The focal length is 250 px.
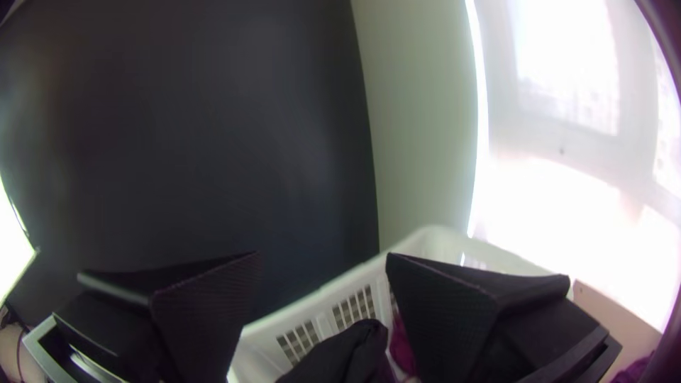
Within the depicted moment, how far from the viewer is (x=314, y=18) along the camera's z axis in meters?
0.802

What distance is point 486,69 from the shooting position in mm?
511

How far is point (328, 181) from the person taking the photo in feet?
3.452

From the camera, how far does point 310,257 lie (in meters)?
1.112

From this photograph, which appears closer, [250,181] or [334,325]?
[334,325]

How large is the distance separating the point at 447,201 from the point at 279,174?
0.646 m

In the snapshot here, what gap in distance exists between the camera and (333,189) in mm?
1078

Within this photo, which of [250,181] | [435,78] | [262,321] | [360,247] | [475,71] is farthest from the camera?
[360,247]

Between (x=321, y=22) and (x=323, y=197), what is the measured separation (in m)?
0.758

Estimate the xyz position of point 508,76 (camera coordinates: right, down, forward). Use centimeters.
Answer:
(50.4, -32.5, 46.2)

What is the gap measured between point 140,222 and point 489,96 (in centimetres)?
121.8

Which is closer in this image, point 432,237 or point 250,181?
point 432,237

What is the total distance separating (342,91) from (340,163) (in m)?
0.316

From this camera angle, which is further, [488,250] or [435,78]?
[435,78]

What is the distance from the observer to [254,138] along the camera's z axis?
0.841 meters

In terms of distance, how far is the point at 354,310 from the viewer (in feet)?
1.595

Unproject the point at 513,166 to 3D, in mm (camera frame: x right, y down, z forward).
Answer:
(553, -87, 550)

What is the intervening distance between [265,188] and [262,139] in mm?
187

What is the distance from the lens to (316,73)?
2.892ft

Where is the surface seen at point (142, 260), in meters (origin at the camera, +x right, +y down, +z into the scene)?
(-0.703, 0.250, 0.735)

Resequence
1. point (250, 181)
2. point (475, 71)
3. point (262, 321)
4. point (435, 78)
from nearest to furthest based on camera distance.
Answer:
point (262, 321), point (475, 71), point (435, 78), point (250, 181)

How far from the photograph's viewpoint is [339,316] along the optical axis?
1.532ft

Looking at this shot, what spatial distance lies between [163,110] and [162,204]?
0.327 meters
